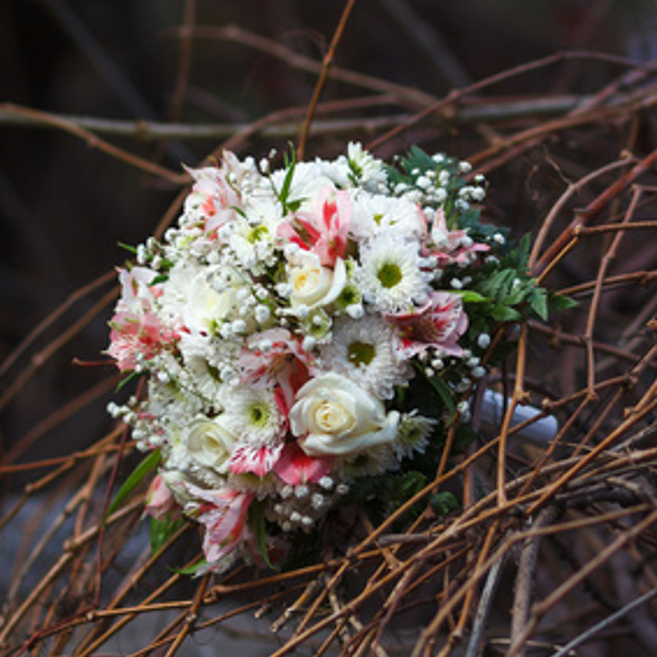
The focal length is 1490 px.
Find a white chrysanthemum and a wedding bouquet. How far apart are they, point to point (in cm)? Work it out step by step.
White chrysanthemum: at (367, 356), depth ≈ 78.7 cm
Wedding bouquet: at (307, 340), depth ≈ 76.7 cm
Offset across the image ≈ 3.2 cm
Depth offset = 78.7 − 76.7 = 2.0 cm
Total distance = √(offset across the image² + depth offset²) = √(3.2² + 2.0²) = 3.8 cm
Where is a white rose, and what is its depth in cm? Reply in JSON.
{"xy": [340, 419], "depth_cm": 75.5}
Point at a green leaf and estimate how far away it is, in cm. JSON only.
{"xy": [135, 481], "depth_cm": 84.6}
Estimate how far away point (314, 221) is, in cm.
79.2
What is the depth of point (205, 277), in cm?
79.6
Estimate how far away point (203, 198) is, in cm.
83.1
